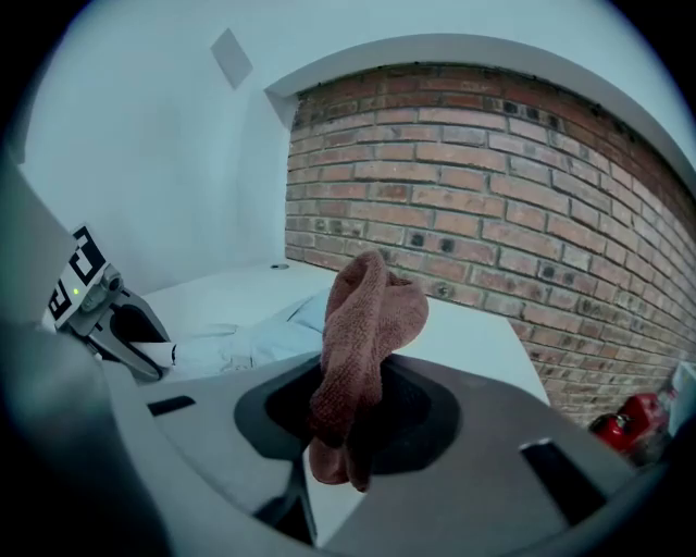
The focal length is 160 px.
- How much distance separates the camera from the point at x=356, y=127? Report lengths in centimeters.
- 41.2 centimeters
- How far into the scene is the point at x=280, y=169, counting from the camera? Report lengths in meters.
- 0.556 meters
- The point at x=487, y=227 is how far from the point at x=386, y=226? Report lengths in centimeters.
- 26.6 centimeters
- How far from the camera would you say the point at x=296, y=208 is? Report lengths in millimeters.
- 590 millimeters
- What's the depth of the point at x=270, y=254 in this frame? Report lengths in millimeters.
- 624 millimeters
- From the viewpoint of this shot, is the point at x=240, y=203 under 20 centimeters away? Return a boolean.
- false
